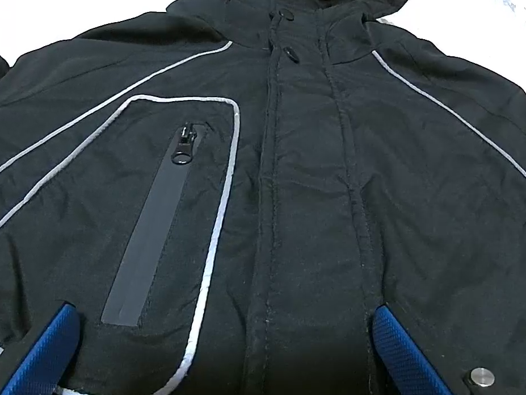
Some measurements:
1in: is the zipped chest pocket at <167, 211> wider than that?
nope
What's the camera depth reading for the zipped chest pocket at <167, 211>?
5.8in
